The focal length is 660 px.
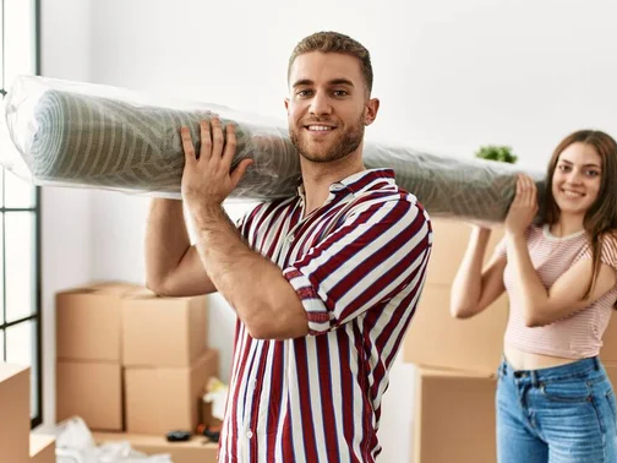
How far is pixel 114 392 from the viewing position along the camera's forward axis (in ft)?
9.68

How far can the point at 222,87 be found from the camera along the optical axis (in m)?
3.24

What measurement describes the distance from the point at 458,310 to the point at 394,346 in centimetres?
98

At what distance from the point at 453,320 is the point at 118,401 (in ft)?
5.08

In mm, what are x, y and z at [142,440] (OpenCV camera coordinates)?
(-717, 903, 2853)

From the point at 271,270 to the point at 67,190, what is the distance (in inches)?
93.1

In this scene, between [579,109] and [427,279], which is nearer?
[427,279]

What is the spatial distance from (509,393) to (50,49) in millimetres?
2341

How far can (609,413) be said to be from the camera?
175 cm

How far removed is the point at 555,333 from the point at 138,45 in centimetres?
241

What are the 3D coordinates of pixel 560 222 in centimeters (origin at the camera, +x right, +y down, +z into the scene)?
(71, -3, 190)

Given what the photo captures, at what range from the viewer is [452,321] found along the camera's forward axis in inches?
93.7

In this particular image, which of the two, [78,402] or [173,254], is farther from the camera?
[78,402]

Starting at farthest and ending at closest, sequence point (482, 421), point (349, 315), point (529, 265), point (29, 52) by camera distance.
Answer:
point (29, 52)
point (482, 421)
point (529, 265)
point (349, 315)

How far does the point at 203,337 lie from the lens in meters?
3.19

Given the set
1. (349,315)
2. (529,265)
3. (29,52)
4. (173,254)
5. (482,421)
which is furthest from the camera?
(29,52)

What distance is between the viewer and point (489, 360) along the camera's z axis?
7.67ft

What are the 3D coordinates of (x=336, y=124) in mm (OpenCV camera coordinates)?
(48, -186, 1152)

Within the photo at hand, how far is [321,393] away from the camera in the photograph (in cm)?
109

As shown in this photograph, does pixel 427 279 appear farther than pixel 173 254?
Yes

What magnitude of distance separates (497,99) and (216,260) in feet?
7.76

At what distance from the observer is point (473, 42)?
3.09 m

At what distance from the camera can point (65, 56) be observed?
9.91 feet
